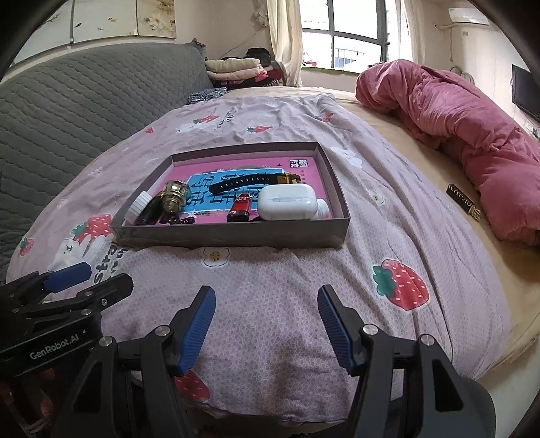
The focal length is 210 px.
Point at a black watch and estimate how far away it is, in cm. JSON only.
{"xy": [251, 181], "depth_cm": 28.5}
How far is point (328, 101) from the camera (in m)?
0.65
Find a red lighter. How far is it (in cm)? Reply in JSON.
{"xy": [240, 207], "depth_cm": 22.3}
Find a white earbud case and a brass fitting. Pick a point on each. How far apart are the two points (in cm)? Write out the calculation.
White earbud case: pixel (286, 202), depth ≈ 19.2 cm
Brass fitting: pixel (174, 195), depth ≈ 25.2 cm
Gap in the image plane ≈ 14.4 cm
Depth gap = 25.2 - 19.2 = 6.0 cm
Total distance = √(gap in the image plane² + depth gap²) = √(14.4² + 6.0²) = 15.6 cm
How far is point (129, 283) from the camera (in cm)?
13.4
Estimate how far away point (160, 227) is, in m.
0.21
